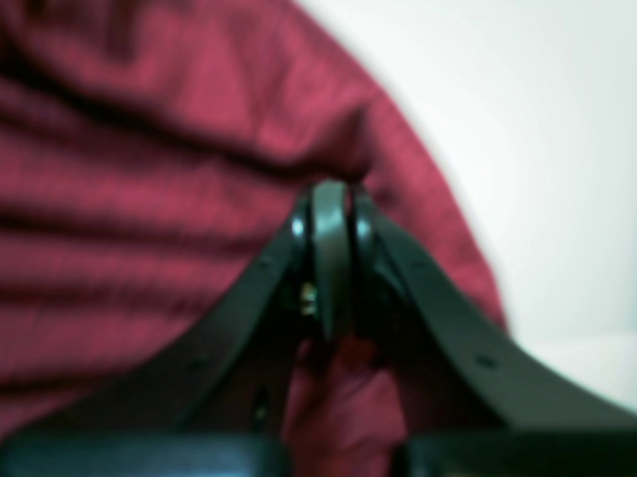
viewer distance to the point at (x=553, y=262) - 14.3cm.
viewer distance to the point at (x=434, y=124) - 14.4cm.
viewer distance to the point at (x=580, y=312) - 14.2cm.
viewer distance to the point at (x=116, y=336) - 11.3cm.
